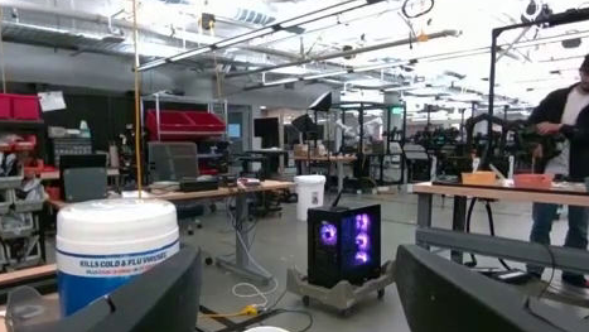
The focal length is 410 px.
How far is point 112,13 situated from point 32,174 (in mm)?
2728

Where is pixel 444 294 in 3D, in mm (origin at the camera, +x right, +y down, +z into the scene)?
(30, 26, 84)

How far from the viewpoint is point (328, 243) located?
7.329 feet

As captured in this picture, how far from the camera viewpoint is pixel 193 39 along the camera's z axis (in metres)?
5.01

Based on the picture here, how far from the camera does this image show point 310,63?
5413mm

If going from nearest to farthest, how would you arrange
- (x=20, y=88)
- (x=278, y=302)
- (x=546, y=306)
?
(x=546, y=306), (x=278, y=302), (x=20, y=88)

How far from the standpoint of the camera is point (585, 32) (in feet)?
12.69

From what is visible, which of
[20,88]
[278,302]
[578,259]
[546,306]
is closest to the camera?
[546,306]

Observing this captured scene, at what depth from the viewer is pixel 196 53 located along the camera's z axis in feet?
16.69

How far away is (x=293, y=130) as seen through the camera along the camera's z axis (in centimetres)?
502.2

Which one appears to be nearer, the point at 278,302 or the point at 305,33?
the point at 278,302

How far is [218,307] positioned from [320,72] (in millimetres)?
3759

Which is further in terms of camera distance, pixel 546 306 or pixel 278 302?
pixel 278 302

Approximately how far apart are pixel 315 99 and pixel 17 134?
12.910 feet

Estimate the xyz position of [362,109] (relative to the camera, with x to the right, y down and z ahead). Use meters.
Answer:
(0.812, -0.682, 5.112)

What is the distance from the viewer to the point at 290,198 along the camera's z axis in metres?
5.26

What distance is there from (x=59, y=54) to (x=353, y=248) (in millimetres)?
4247

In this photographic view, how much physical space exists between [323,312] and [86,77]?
4.06 metres

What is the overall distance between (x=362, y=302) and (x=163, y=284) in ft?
8.44

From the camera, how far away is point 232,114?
16.948ft

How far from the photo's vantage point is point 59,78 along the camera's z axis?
4.59 meters

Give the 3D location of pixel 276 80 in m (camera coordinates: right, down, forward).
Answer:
(-0.242, -1.102, 5.358)

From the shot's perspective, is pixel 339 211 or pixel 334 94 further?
pixel 334 94
